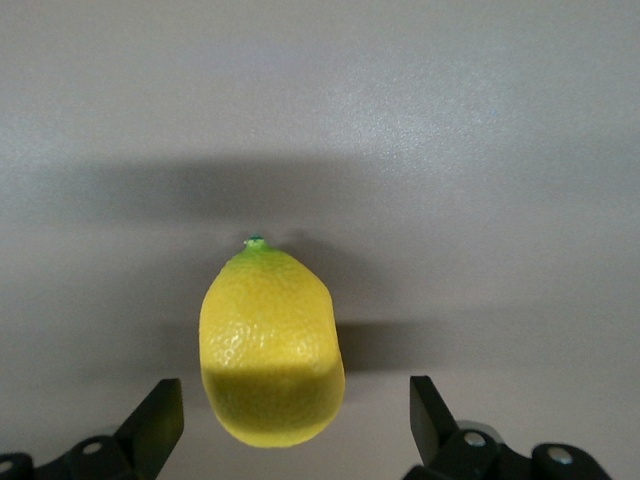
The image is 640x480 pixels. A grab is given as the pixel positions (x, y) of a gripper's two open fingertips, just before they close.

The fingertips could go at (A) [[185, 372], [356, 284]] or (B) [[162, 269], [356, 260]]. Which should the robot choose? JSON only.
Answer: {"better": "A", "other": "slips"}

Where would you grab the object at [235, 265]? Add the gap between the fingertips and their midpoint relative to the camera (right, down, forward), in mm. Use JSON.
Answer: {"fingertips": [[188, 348], [360, 317]], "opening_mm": 79, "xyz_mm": [-22, 41, 174]}

